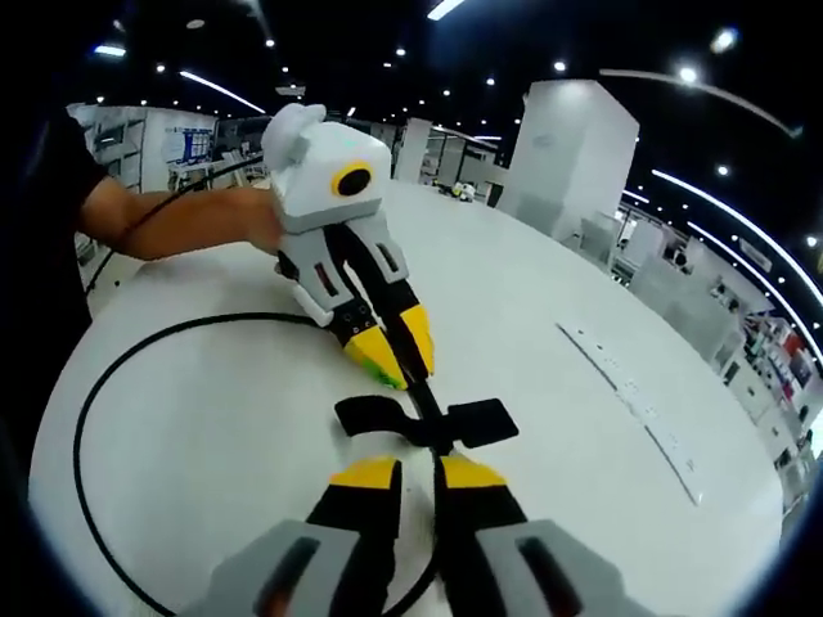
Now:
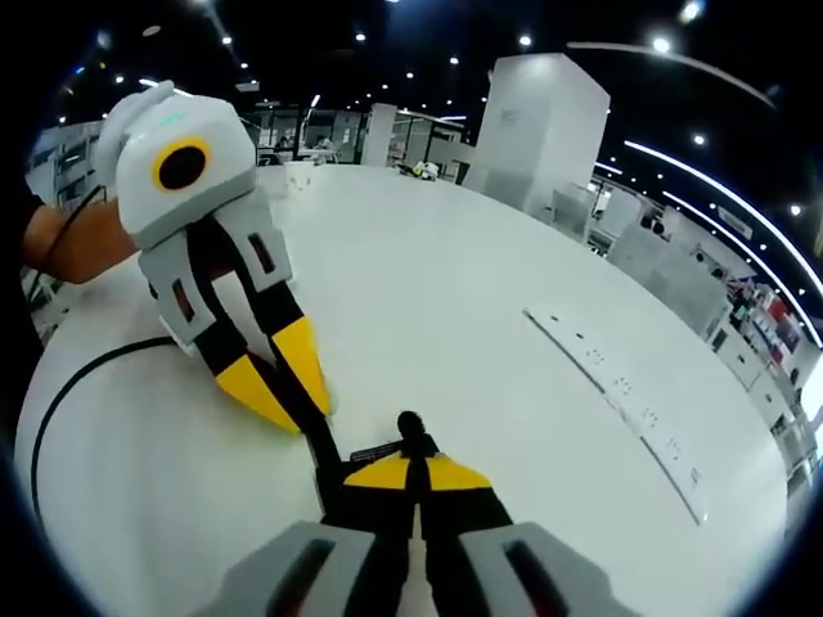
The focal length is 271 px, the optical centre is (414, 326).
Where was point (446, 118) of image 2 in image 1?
[480, 138]
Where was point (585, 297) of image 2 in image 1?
[606, 318]
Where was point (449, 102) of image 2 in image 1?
[483, 121]
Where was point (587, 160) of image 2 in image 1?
[615, 187]
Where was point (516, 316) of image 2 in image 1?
[549, 328]
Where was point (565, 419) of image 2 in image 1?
[587, 403]
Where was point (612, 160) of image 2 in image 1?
[640, 188]
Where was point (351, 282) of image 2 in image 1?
[423, 287]
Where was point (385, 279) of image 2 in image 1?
[448, 288]
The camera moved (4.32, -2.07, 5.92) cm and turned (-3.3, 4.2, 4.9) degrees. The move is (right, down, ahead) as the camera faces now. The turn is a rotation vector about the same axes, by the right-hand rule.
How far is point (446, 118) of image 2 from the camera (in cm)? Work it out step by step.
Match in image 1: (480, 138)
Lens distortion: too large to triangulate
Depth by eye ≈ 504.3 cm
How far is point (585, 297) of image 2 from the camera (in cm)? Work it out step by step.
Match in image 1: (606, 318)
Lens distortion: too large to triangulate
Depth by eye ≈ 36.0 cm
